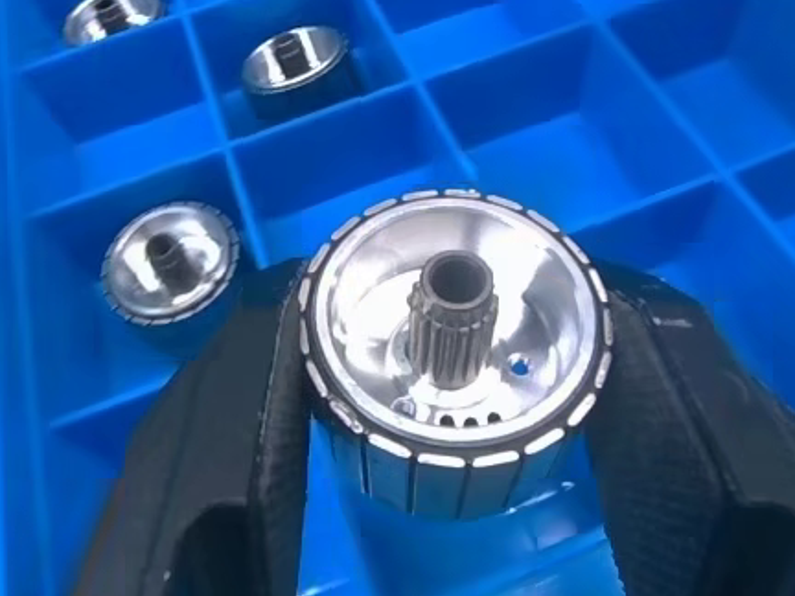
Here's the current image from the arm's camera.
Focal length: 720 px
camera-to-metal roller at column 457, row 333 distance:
3 inches
